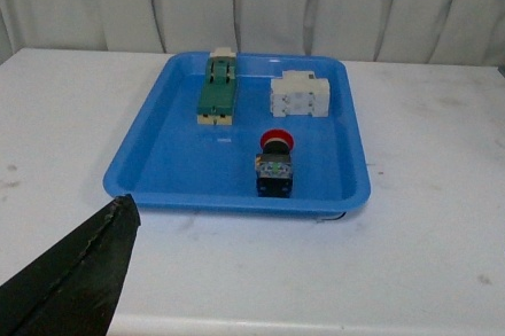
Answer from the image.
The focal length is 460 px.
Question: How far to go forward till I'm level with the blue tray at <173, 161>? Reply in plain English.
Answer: The fingertips would draw even with the blue tray at <173, 161> after a forward move of 344 mm.

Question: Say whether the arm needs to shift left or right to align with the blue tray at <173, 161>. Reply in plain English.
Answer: With the gripper as reference, the blue tray at <173, 161> sits to the left.

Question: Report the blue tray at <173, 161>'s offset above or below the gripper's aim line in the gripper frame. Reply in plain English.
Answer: The gripper's vertical error to the blue tray at <173, 161>, expressed in its own frame, is 249 mm down.

